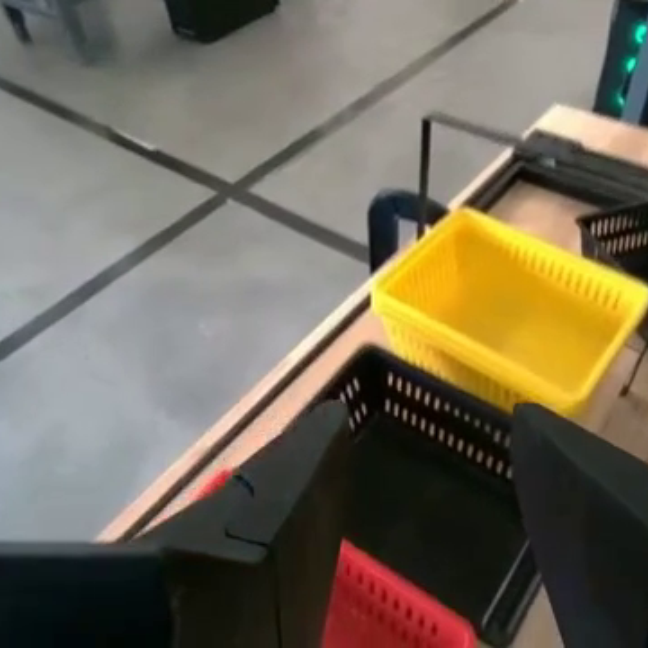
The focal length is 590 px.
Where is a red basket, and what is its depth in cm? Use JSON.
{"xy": [386, 614], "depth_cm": 30.8}
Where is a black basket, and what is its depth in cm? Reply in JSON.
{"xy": [645, 236], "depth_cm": 58.4}
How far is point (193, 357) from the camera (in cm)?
164.9
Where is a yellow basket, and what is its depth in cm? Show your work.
Location: (504, 312)
Edges: (470, 391), (535, 239)
Size in the image = sqrt((535 - 470)^2 + (391 - 239)^2) = 165 px
Physical size ≈ 12.1 cm
Distance = focal length * physical size / size in the image = 590 * 12.1 / 165 = 43.3 cm
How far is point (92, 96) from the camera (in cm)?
273.7
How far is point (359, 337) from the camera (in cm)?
50.7
